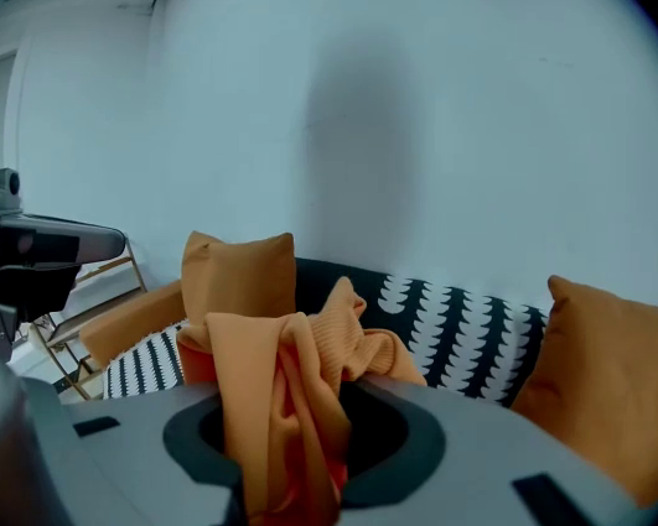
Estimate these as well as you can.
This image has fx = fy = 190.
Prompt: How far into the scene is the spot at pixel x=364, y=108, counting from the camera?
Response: Looks like 26.7 cm.

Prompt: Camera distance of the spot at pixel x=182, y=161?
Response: About 56.1 cm.

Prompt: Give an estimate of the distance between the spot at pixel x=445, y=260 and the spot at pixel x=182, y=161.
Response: The distance is about 89.7 cm.

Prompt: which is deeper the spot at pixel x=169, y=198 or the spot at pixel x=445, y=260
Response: It's the spot at pixel x=169, y=198.

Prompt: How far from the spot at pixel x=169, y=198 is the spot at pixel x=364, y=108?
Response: 90.1 cm

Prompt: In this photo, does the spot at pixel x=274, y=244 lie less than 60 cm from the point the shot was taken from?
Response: yes

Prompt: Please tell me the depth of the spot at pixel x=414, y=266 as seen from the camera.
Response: It's 31.1 cm away.

